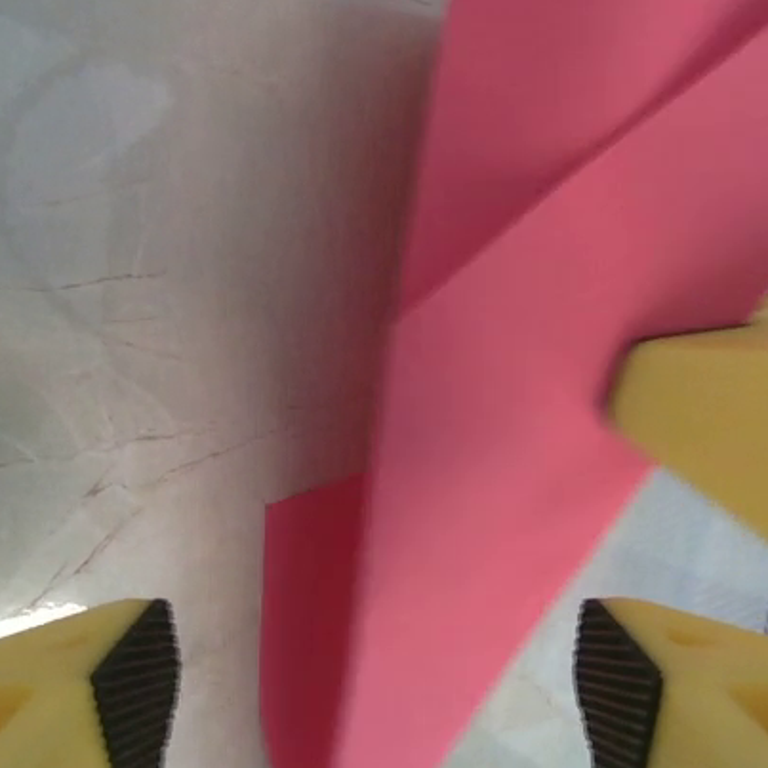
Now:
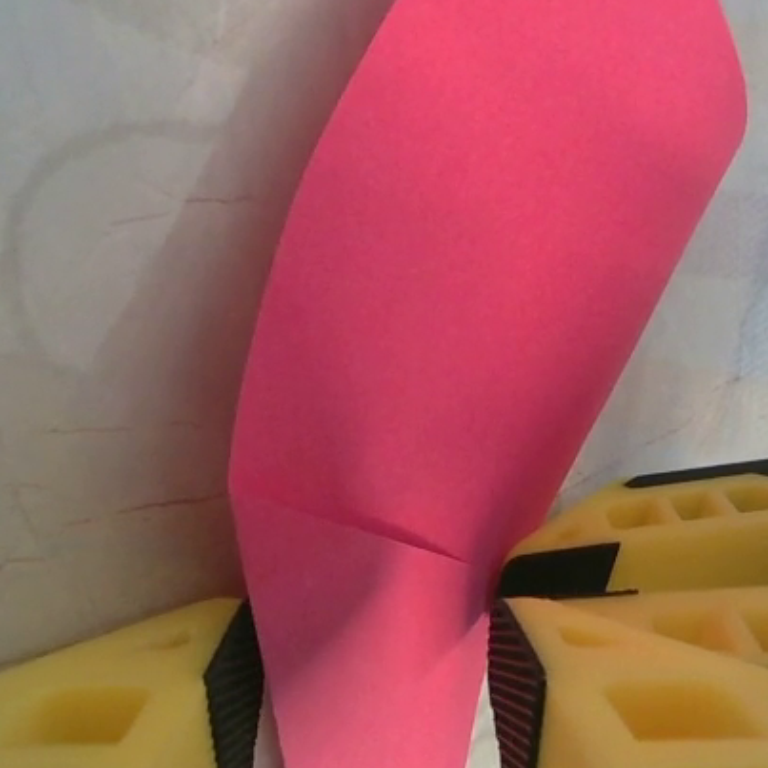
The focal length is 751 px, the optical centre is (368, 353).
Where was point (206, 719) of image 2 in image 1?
on the gripper
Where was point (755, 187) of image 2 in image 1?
hidden
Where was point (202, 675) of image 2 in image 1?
on the gripper
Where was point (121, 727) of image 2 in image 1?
on the gripper
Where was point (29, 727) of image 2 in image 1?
on the gripper
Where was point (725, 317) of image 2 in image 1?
hidden
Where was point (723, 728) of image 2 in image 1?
on the gripper
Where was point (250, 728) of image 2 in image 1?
on the gripper
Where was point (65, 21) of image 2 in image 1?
out of view
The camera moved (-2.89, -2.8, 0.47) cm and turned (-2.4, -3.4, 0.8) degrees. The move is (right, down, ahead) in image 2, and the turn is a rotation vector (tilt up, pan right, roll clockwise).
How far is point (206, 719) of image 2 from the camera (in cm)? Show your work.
Same point in image 1: it moves with the camera, so can't triangulate
Estimated depth: about 6.6 cm
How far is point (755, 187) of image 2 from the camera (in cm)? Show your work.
Same point in image 1: hidden, so can't triangulate
Estimated depth: about 20.8 cm
